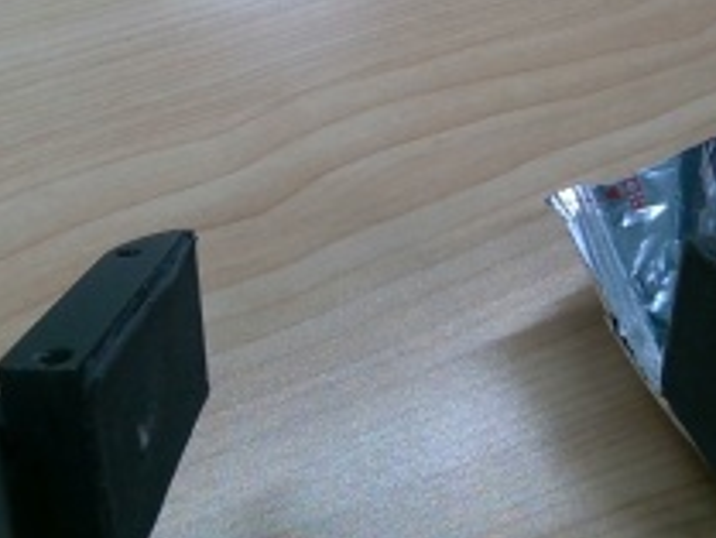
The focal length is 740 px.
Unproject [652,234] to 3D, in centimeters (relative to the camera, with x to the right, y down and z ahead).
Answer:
(5.3, -0.6, 13.2)

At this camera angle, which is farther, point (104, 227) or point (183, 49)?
point (183, 49)

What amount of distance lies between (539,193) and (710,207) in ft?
0.138

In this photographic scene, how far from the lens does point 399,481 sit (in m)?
0.133

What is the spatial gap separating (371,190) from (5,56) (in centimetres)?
10.6

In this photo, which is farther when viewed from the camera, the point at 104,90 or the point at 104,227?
the point at 104,90

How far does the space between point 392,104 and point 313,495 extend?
100mm

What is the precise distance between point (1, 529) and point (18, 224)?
0.398ft

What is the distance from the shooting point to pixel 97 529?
77 mm

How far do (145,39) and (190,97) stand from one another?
0.027 meters

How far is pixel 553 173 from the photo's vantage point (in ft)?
0.568

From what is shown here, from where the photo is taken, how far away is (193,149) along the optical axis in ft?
0.588

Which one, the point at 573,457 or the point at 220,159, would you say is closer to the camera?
the point at 573,457

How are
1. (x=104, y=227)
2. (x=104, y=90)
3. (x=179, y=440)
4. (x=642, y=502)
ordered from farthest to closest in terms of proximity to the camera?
1. (x=104, y=90)
2. (x=104, y=227)
3. (x=642, y=502)
4. (x=179, y=440)

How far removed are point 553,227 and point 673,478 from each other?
2.33 inches

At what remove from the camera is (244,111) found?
18.6 centimetres

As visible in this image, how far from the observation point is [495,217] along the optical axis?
0.545 feet

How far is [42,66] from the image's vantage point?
0.642 feet

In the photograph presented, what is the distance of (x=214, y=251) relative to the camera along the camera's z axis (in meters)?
0.162

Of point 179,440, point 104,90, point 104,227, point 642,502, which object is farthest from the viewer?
point 104,90

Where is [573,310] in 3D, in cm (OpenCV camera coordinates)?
(4.5, 0.9, 15.2)

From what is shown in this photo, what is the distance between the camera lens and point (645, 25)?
0.666 ft

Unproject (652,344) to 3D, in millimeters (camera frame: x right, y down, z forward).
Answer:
(50, 13, 123)
